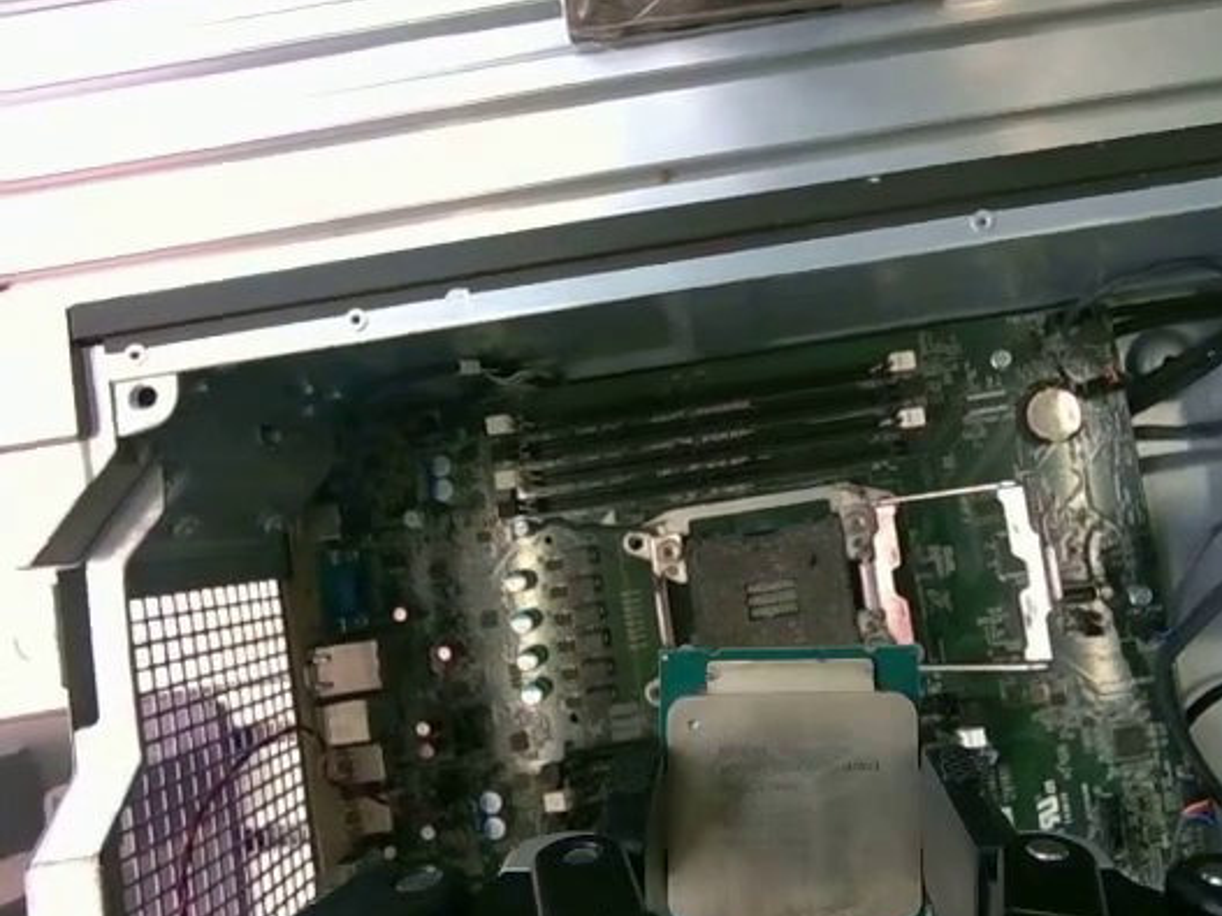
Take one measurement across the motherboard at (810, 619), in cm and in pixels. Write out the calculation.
Actual size: about 30.1 cm
Opposite edges: (313, 660), (1157, 592)
Size in pixels = sqrt((1157 - 313)^2 + (660 - 592)^2) = 847 px
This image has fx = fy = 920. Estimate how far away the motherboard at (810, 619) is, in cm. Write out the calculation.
Distance from the camera = focal length * actual size / size in pixels = 920 * 30.1 / 847 = 32.7 cm
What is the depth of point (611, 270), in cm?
20.0
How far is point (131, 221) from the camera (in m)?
0.379
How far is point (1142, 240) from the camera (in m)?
0.267
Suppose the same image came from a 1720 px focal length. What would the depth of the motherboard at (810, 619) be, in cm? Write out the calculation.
Distance from the camera = focal length * actual size / size in pixels = 1720 * 30.1 / 847 = 61.1 cm
